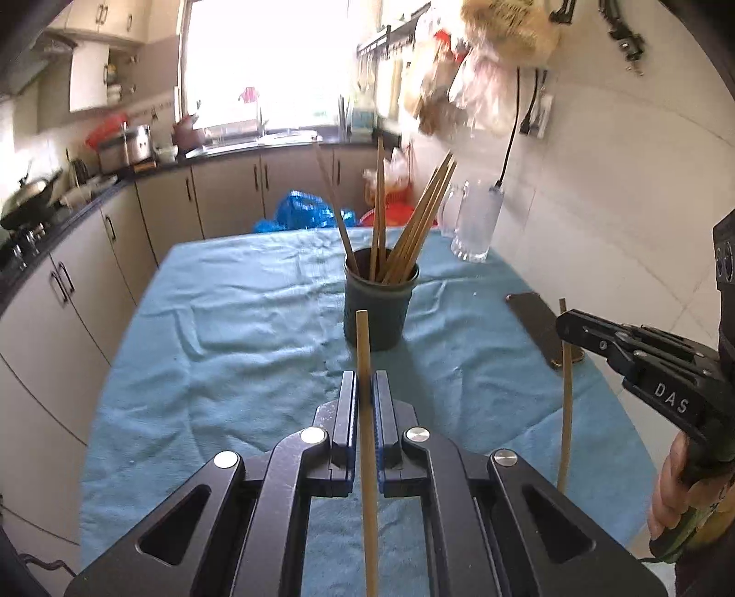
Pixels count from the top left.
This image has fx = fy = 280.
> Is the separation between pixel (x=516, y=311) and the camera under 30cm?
no
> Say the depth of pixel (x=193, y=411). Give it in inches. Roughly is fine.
I'd say 10in.
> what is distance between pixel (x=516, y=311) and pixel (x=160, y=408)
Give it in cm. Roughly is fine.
Roughly 52cm.
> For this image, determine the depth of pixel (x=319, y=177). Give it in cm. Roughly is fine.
The camera is 132cm from pixel (x=319, y=177).
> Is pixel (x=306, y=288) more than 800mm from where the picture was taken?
no
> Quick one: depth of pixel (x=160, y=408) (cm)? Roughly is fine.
Depth: 24cm.
